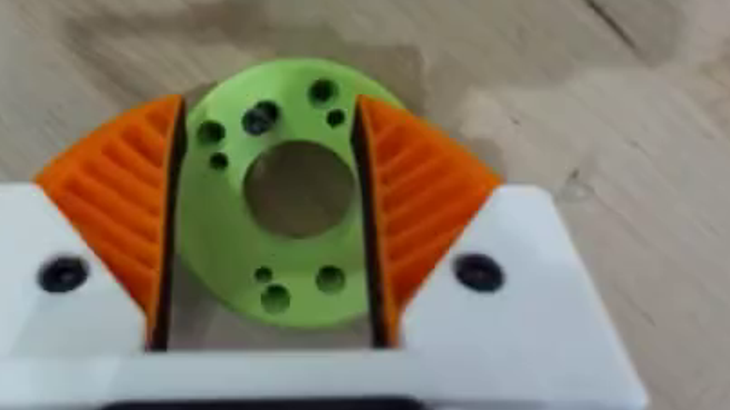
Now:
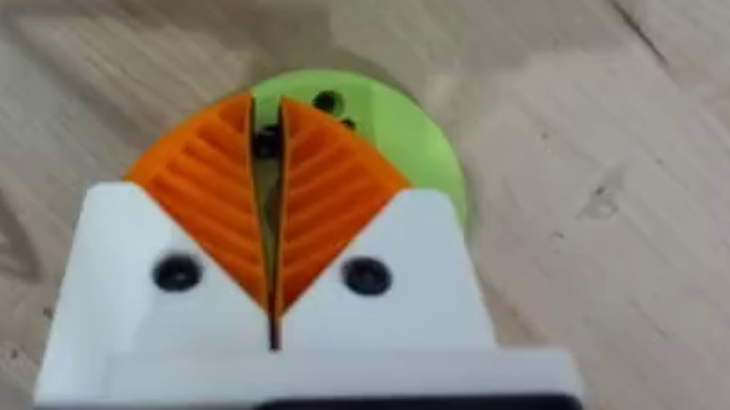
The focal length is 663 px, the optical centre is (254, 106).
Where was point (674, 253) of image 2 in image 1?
[656, 232]
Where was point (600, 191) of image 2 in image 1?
[574, 174]
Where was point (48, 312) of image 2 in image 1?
hidden
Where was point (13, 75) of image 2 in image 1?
[7, 83]
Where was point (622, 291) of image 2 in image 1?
[605, 272]
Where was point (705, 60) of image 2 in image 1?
[672, 39]
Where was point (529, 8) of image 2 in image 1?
out of view
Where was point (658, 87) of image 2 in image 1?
[626, 68]
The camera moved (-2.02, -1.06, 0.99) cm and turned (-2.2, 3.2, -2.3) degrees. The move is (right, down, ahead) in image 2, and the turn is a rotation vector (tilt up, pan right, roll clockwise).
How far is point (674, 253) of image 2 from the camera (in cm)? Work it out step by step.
Match in image 1: (656, 232)
Lens distortion: small
Corrected for the turn = (656, 232) rotated by (2.2, -3.2, 2.3) degrees = (600, 217)
Disparity in x = 600 - 674 = -74 px
Pixels from centre = 600 - 254 = 346 px
Depth = (focal length · move right - pixels from centre · move ahead) / disparity = (663 · (-2.02) - 346 · 0.99) / (-74) = (-1339.26 - 342.54) / (-74) = -1681.8 / (-74) = 22.7 cm
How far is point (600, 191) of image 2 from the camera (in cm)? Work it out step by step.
Match in image 1: (574, 174)
Lens distortion: small
Corrected for the turn = (574, 174) rotated by (2.2, -3.2, 2.3) degrees = (526, 159)
Disparity in x = 526 - 600 = -74 px
Pixels from centre = 526 - 254 = 272 px
Depth = (focal length · move right - pixels from centre · move ahead) / disparity = (663 · (-2.02) - 272 · 0.99) / (-74) = (-1339.26 - 269.28) / (-74) = -1608.54 / (-74) = 21.7 cm
